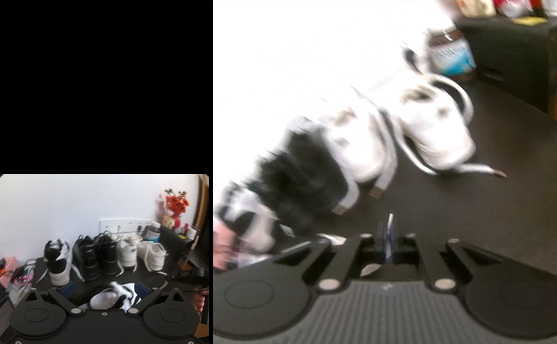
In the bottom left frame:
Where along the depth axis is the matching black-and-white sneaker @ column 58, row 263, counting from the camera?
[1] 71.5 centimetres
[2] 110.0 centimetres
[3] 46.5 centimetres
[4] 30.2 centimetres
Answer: 4
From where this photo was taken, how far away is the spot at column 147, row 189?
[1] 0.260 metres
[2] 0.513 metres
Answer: 2
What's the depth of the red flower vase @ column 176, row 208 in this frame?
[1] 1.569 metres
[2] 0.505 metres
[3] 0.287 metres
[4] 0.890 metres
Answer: 2
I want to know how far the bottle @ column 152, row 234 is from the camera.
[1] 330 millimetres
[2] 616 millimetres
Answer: 2
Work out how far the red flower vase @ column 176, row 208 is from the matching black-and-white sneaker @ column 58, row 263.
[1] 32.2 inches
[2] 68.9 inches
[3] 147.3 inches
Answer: 1
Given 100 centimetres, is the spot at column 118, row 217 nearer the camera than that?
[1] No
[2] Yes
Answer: 2
